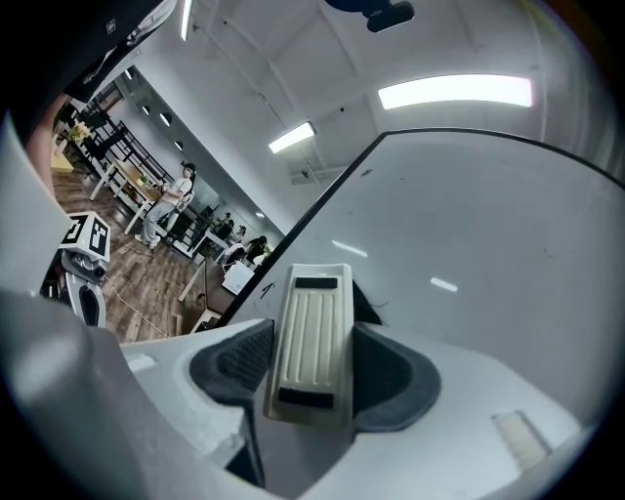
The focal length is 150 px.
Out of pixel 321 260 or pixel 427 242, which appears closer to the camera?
pixel 427 242

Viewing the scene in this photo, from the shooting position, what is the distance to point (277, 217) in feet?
14.923

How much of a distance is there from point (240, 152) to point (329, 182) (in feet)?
8.031

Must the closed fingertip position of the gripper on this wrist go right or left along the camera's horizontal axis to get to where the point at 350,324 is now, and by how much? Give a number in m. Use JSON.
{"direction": "right", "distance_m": 0.031}

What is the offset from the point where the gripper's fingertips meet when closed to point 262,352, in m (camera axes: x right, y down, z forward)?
(-0.023, 0.008, -0.031)

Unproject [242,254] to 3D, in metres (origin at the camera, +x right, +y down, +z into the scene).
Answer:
(-1.285, 0.092, 2.544)

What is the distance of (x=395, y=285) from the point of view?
4.83 inches

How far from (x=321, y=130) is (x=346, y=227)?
3272 mm

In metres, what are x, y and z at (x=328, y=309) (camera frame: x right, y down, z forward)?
(0.010, 0.040, 0.095)

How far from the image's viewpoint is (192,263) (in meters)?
3.313

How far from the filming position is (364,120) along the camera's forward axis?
6.186ft

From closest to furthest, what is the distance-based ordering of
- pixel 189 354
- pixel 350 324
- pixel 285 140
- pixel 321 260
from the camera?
pixel 189 354, pixel 350 324, pixel 321 260, pixel 285 140

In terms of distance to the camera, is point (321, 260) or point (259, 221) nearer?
point (321, 260)

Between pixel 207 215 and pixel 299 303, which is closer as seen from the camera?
pixel 299 303

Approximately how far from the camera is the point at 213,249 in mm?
3951

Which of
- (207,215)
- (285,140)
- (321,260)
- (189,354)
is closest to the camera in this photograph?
(189,354)

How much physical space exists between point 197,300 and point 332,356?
312.3 centimetres

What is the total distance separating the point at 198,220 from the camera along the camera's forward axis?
3.683 m

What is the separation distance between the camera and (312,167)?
11.175ft

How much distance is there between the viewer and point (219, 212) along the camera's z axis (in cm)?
433.9

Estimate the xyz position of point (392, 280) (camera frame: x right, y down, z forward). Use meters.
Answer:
(0.073, 0.029, 0.127)

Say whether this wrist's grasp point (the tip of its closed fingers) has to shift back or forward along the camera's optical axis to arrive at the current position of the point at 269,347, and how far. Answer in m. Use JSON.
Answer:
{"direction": "back", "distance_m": 0.024}

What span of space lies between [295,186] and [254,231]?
2.064 metres

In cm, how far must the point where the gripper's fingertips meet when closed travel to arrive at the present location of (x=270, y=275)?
10.9

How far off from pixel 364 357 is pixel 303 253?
148mm

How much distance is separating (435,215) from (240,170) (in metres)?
4.402

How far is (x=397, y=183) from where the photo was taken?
198mm
